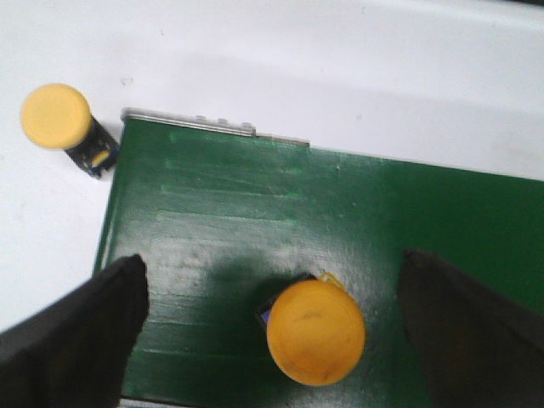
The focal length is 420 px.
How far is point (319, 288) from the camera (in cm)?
16.0
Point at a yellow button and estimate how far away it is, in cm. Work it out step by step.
Location: (55, 112)
Endpoints: (56, 84), (56, 147)
Apparent span = 147 - 84 = 63 px
True span: about 3.6 cm
Distance from the camera = focal length * true span / apparent span = 420 * 3.6 / 63 = 24.0 cm
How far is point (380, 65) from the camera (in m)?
0.335
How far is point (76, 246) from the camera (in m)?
0.295
